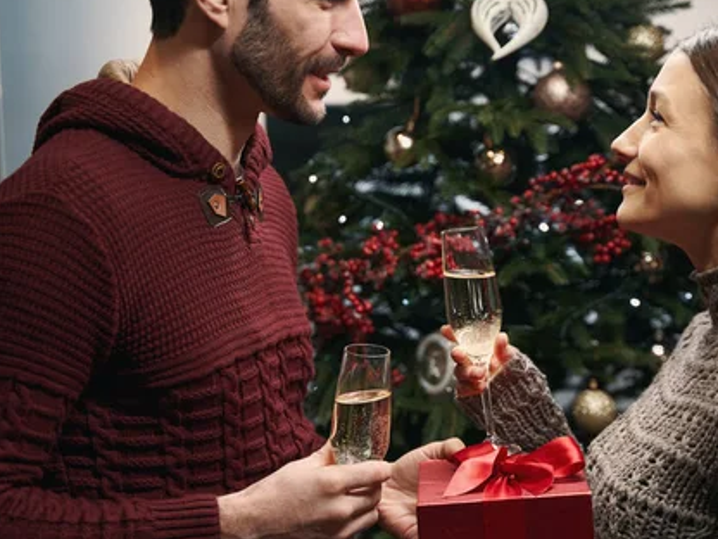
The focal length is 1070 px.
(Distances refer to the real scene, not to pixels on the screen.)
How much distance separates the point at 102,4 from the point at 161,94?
2228mm

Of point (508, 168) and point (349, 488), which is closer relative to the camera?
point (349, 488)

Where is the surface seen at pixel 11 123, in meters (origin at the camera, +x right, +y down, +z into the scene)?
(-1.16, -0.49, 3.63)

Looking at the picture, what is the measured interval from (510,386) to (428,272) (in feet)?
3.13

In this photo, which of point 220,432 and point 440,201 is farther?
point 440,201

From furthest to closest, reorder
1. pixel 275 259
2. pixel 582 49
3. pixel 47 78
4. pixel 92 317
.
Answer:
pixel 47 78 → pixel 582 49 → pixel 275 259 → pixel 92 317

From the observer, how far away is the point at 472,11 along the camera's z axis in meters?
2.91

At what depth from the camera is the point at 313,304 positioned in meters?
2.93

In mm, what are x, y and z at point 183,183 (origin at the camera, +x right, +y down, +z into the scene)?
(-250, -122, 1540)

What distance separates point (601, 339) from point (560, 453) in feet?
4.82

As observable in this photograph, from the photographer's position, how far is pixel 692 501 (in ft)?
4.81

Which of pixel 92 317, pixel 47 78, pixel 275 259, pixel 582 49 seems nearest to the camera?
pixel 92 317

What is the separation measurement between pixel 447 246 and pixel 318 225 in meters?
1.48

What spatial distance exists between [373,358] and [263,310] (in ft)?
0.71

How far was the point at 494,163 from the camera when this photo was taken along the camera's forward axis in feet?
9.57

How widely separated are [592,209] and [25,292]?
188cm

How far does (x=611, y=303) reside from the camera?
9.67 ft

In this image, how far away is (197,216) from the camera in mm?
1538

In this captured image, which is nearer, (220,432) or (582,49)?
(220,432)

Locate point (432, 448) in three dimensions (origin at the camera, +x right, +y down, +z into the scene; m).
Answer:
(0.12, 0.30, 1.80)

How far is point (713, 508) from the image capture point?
146cm

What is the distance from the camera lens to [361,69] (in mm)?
3037

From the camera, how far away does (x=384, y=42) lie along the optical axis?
3.07 m
